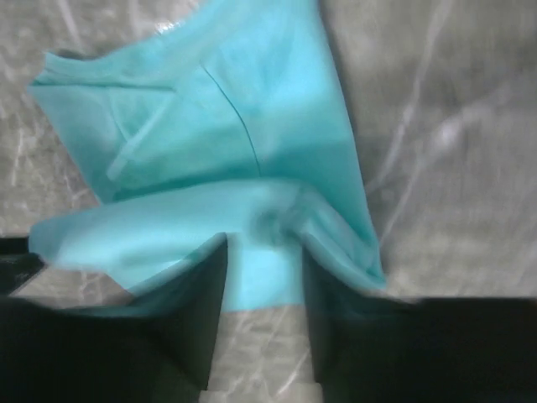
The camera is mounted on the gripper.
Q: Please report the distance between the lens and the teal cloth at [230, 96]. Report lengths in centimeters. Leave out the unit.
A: 22
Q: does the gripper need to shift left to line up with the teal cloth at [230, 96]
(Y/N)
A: Y
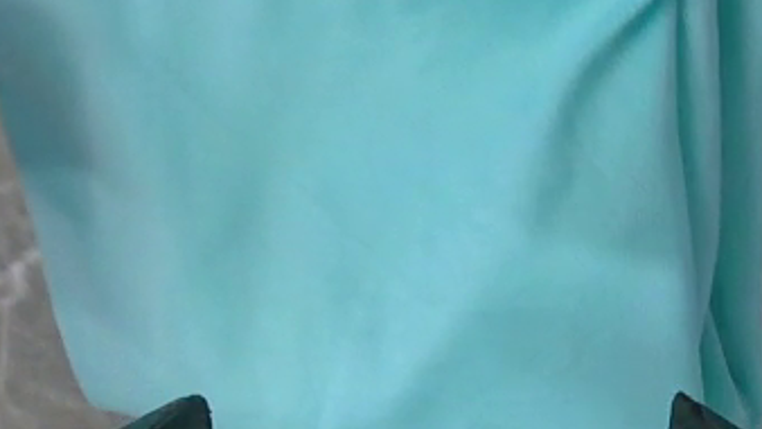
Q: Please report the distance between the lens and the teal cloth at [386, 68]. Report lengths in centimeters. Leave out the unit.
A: 21
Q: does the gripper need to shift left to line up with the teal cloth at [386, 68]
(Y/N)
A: Y
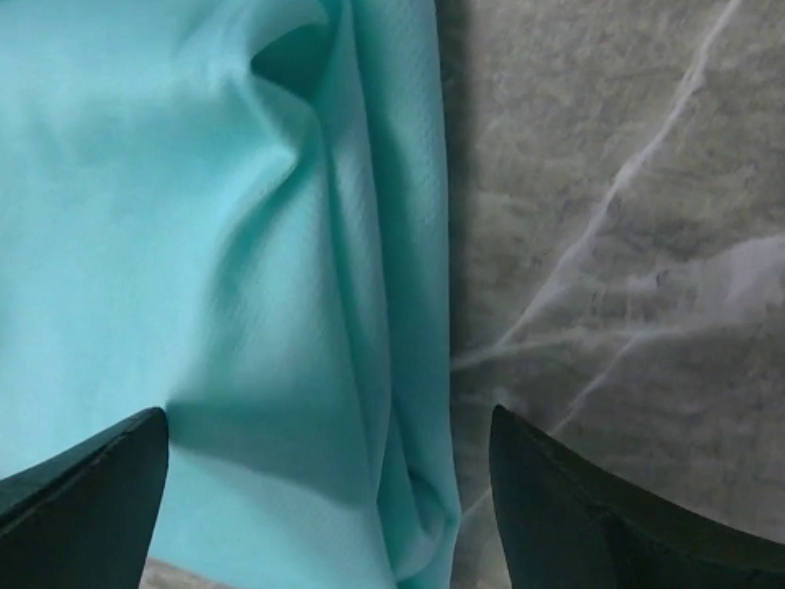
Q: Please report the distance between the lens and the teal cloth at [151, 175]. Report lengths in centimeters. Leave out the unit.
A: 13
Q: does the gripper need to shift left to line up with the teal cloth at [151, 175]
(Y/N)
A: Y
